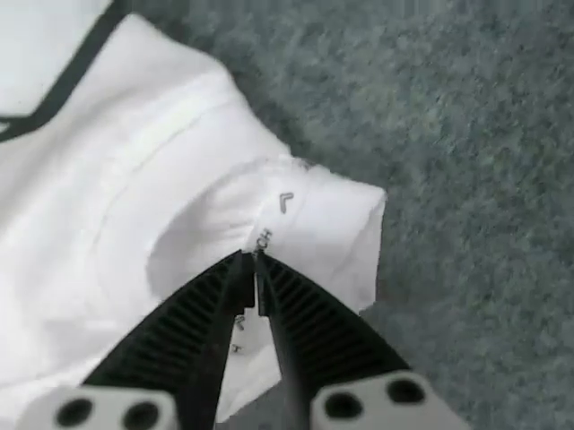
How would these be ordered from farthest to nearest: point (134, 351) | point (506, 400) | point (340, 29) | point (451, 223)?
point (506, 400) > point (451, 223) > point (340, 29) > point (134, 351)

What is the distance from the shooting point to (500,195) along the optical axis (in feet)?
0.488

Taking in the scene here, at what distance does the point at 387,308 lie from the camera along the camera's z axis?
0.526 ft

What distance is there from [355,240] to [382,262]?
1.9 centimetres

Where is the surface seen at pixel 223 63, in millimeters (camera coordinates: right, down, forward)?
(-18, -45, 125)

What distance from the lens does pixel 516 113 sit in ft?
0.457

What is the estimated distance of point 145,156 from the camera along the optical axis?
12.9 centimetres

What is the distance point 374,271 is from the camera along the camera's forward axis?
0.476 ft

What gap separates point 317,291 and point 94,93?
0.295ft

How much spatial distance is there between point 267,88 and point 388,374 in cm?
8.8

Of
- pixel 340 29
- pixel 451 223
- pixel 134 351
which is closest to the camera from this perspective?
pixel 134 351

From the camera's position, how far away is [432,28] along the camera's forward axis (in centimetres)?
12.7

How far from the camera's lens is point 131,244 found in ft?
0.449

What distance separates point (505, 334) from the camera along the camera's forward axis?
169 millimetres

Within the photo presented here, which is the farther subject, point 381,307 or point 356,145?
point 381,307

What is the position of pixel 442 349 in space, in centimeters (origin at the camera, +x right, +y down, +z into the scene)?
(6.7, 5.8, 16.9)

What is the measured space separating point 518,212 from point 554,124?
3.3 cm

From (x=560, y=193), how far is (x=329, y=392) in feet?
0.419

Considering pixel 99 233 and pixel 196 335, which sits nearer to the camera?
pixel 196 335

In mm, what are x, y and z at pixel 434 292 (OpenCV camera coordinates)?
(60, 32, 160)

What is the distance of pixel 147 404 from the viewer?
0.238ft

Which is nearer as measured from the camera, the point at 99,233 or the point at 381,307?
the point at 99,233

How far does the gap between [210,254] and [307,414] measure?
0.238 ft
